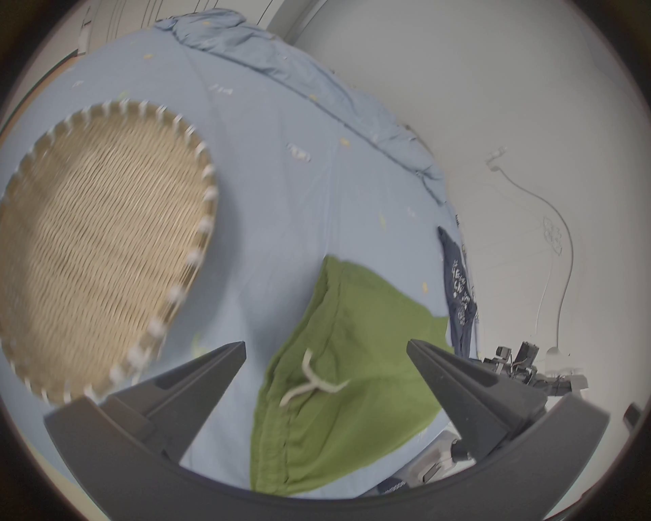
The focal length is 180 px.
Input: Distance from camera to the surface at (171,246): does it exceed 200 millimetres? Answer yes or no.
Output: no
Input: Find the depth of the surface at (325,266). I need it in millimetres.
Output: ~236 millimetres
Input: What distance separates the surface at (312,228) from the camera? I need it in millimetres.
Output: ~265 millimetres
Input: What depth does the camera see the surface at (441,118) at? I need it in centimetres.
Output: ~108.4 centimetres
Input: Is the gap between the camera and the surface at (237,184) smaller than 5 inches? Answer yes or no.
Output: no
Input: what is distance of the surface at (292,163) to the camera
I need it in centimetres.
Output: ~27.9 centimetres
